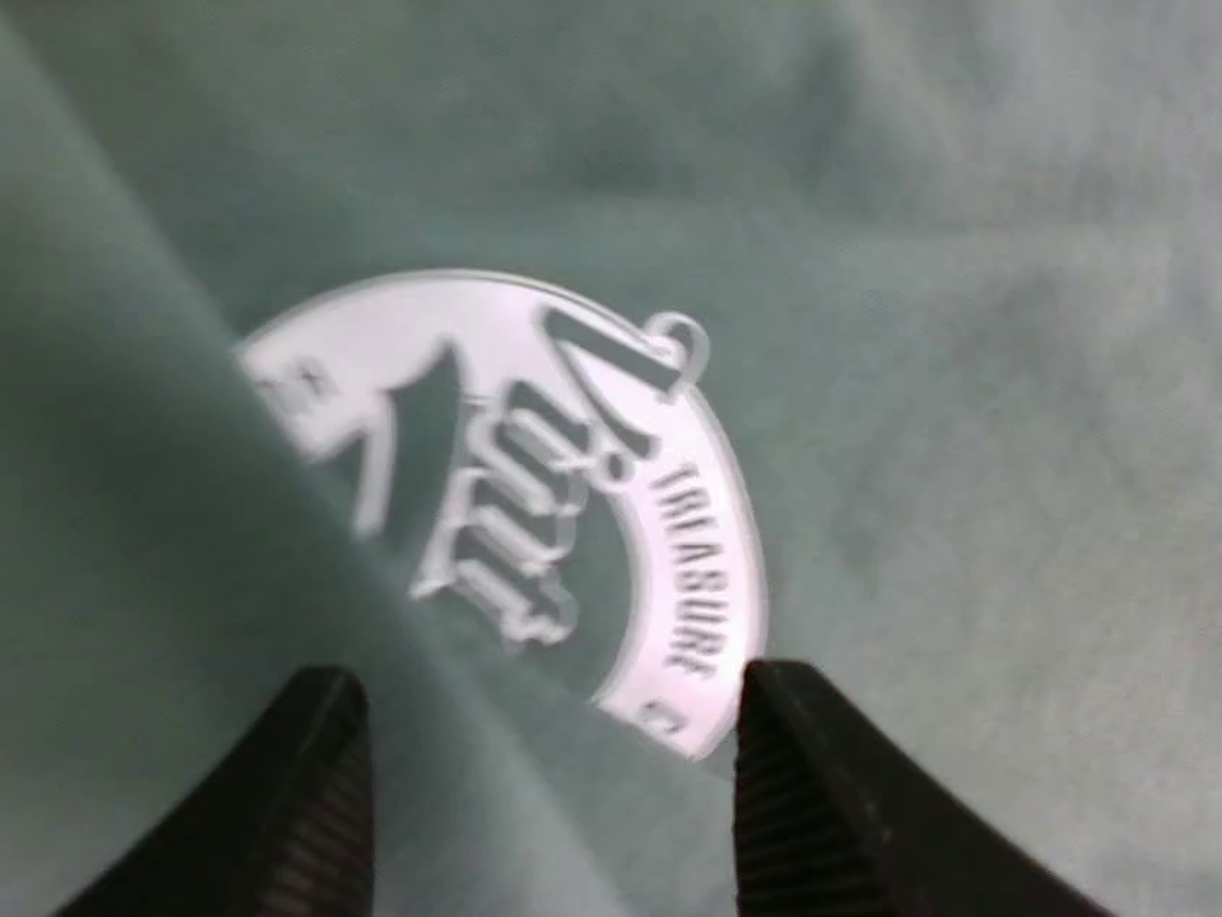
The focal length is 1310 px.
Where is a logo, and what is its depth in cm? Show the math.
Position in the image: (561, 494)
Edge pixels: (298, 305), (765, 586)
Apparent span = √((765 − 298)² + (586 − 305)²) = 545 px
Actual span ≈ 7.3 cm
Distance = focal length × actual span / apparent span = 1310 × 7.3 / 545 = 17.5 cm
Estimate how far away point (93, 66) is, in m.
0.164
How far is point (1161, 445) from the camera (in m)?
0.190
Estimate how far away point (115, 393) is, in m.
0.164
